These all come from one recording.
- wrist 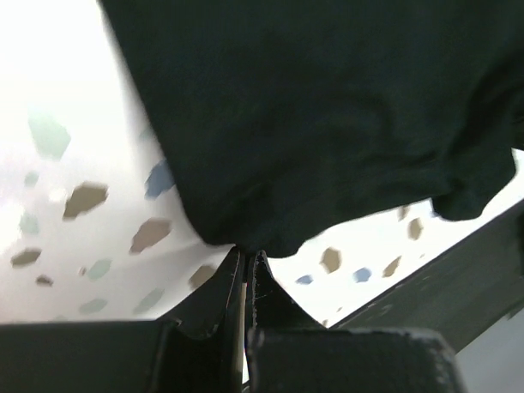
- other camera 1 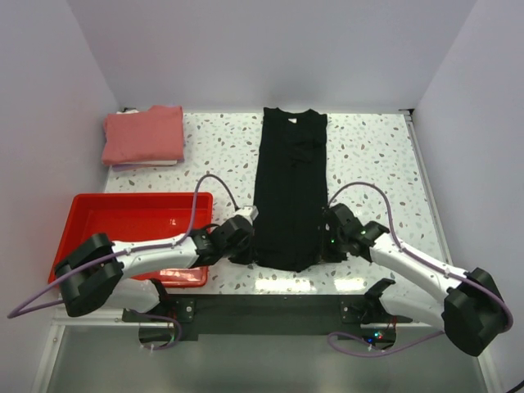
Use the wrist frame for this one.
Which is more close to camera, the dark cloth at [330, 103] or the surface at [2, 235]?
the surface at [2, 235]

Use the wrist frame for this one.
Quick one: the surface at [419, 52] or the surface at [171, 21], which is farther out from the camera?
the surface at [419, 52]

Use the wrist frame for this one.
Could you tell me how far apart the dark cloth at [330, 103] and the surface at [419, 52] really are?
approximately 6 cm

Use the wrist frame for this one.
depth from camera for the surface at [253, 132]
approximately 16 cm

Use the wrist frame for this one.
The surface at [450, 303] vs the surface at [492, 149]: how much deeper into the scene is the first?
approximately 7 cm

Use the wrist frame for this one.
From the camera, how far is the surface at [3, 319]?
approximately 14 cm

